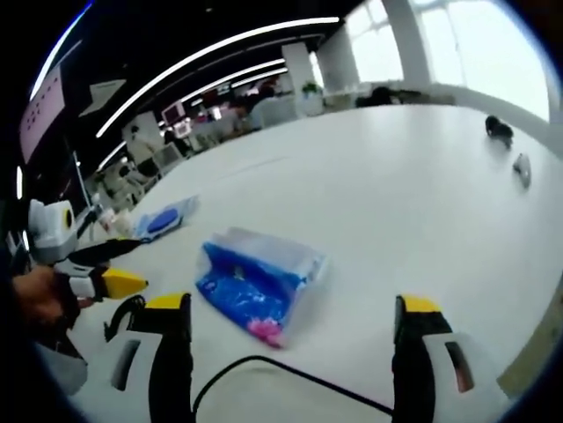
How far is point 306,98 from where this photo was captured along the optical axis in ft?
9.40

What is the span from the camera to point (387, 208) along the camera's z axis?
0.24 metres

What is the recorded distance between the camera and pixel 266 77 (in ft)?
14.71

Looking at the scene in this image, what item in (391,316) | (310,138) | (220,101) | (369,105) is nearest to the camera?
(391,316)

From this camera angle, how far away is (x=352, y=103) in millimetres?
2544

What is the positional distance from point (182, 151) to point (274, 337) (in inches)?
116.54

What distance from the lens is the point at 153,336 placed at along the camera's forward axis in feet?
0.51

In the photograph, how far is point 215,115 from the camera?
111.33 inches

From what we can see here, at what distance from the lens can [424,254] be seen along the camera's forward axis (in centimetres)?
16.3

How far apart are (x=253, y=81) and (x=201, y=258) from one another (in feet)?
19.52

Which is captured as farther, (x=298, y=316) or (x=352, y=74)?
(x=352, y=74)

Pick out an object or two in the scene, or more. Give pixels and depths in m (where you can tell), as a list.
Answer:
- wipes pack [163, 219]: 0.384 m
- black cable [259, 358]

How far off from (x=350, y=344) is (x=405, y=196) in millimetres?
221

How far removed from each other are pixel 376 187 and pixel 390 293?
0.18m

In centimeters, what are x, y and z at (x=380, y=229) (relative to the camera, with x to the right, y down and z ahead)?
(11.1, 1.8, 21.2)

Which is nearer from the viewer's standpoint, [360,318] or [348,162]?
[360,318]

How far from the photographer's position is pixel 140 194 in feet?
7.42

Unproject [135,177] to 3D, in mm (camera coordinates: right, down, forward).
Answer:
(-2397, -583, 2127)
